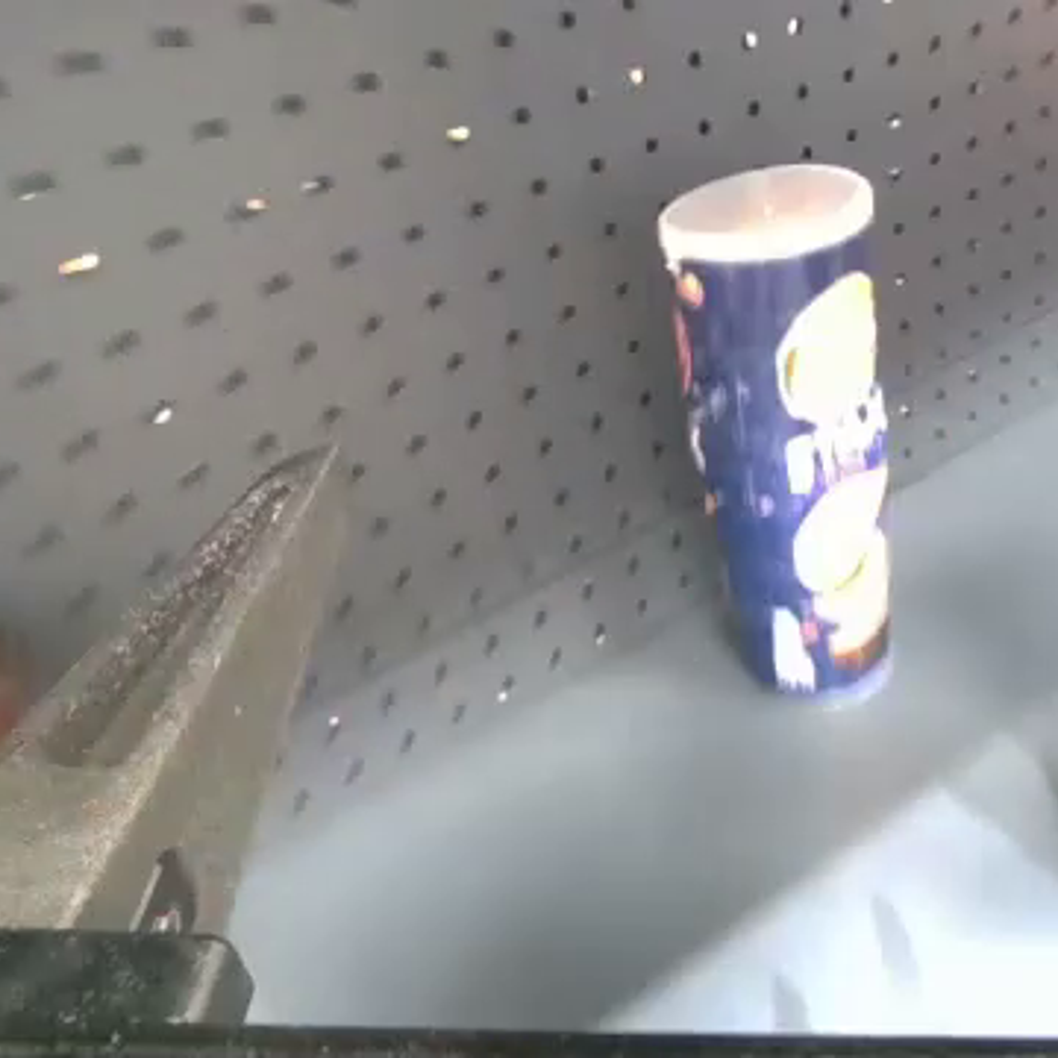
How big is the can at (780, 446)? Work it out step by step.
Actual span ≈ 20.9 cm
Edges: (762, 173), (798, 692)
Span in the image = √((798 - 762)² + (692 - 173)²) = 520 px
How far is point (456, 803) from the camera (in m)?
0.393
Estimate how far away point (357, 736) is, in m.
0.394
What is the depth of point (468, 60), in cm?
31.4
